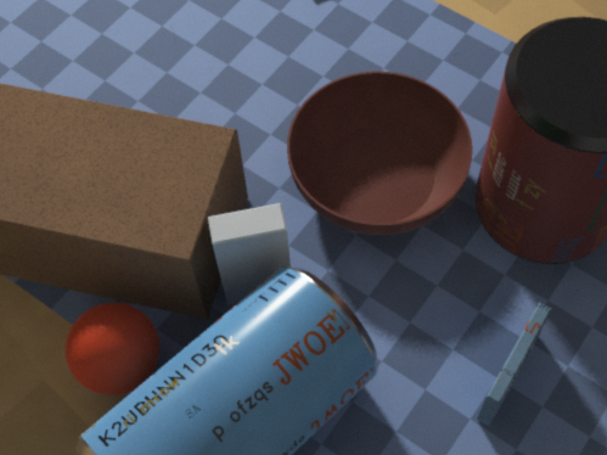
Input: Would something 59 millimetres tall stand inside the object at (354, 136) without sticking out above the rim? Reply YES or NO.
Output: NO
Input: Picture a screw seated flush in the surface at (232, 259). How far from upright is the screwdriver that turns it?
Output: 90 degrees
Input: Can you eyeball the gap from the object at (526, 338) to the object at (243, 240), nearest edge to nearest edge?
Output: 110 millimetres
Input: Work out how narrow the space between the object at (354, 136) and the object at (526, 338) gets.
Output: 67 millimetres
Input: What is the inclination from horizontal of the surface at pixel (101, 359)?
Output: 35 degrees
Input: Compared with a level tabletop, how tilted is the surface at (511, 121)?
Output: 90 degrees
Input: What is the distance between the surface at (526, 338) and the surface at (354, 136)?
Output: 156 millimetres
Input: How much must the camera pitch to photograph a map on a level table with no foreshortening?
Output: 29 degrees
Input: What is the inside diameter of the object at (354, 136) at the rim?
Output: 93 millimetres
